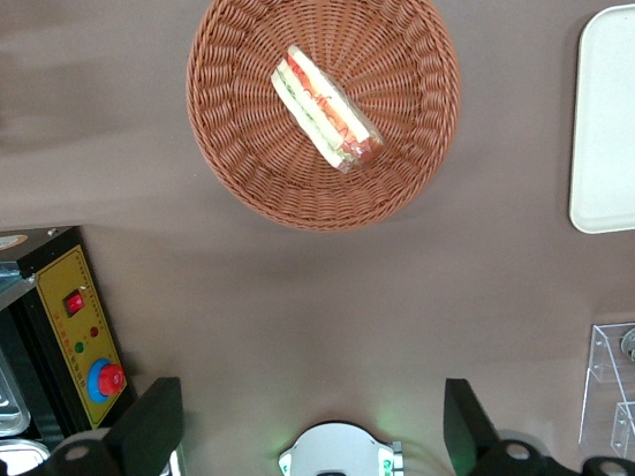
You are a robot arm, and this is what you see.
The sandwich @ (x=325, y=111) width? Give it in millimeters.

52 millimeters.

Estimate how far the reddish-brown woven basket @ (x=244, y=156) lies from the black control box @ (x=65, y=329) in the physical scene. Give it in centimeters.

30.6 centimeters.

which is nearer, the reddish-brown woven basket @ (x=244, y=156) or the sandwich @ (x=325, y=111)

The sandwich.

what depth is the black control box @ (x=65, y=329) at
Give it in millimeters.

543 millimeters.

